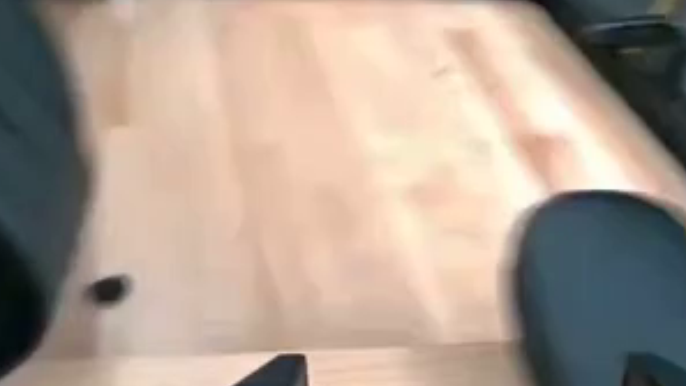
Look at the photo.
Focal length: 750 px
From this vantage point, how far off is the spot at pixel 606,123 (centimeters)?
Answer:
around 48 centimeters
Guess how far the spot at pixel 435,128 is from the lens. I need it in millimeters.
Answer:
around 450 millimeters
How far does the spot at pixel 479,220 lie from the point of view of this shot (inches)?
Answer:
around 15 inches
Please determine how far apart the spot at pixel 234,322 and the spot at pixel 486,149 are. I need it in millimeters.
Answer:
around 197 millimeters
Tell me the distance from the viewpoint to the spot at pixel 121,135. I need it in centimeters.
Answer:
around 41 centimeters
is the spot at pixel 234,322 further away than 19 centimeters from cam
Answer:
yep
